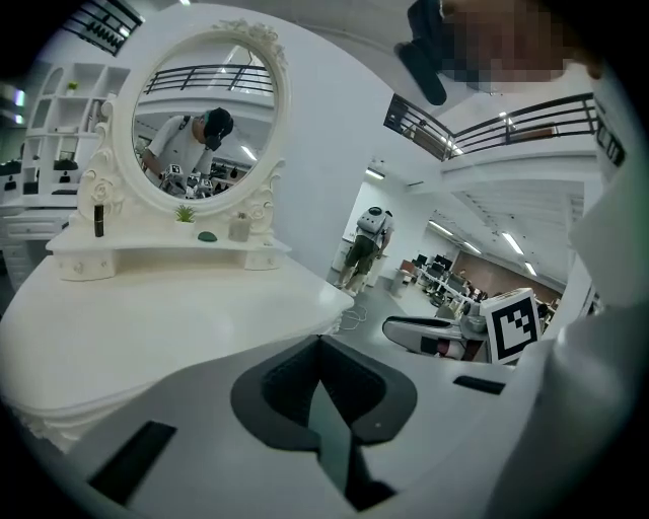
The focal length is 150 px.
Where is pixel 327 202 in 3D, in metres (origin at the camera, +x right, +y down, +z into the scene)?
(0.032, -0.325, 0.843)

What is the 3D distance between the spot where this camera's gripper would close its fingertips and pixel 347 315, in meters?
1.889

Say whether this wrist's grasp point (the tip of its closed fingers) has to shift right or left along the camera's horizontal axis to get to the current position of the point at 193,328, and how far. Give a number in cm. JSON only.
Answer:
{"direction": "left", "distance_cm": 24.5}

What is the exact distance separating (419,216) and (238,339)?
441.8cm

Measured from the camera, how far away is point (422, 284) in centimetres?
476.3

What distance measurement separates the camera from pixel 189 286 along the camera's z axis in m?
0.312

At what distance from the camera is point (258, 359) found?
249 mm

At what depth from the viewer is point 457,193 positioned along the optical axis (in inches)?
88.25

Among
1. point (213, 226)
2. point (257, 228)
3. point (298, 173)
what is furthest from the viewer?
point (298, 173)

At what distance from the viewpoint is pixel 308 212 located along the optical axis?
831 mm

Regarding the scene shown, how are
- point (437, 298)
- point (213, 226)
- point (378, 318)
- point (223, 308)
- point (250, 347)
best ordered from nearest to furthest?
point (250, 347)
point (223, 308)
point (213, 226)
point (378, 318)
point (437, 298)

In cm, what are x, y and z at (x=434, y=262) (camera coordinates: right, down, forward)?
(361.5, 9.9, 423.9)

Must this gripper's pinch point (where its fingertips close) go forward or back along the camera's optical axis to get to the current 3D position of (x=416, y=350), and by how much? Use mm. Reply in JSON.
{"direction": "forward", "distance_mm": 42}

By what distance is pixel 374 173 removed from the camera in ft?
8.955

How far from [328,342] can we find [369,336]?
5.921ft

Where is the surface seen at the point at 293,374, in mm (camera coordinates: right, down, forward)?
(-16, 65, 73)

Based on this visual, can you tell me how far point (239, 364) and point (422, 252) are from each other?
5156mm

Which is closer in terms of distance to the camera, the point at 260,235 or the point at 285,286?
the point at 285,286

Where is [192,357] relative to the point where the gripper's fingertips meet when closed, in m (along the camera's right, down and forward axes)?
(-0.211, 0.102, 0.062)

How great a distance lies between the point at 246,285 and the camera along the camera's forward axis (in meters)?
0.421

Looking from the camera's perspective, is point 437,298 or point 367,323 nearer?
point 367,323

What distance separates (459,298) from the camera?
3399 mm

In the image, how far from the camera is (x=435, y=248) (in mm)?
4164

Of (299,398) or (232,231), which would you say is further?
(232,231)

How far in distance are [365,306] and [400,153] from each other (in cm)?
259.7

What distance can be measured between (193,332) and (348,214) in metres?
0.901

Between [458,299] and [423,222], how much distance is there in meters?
2.538
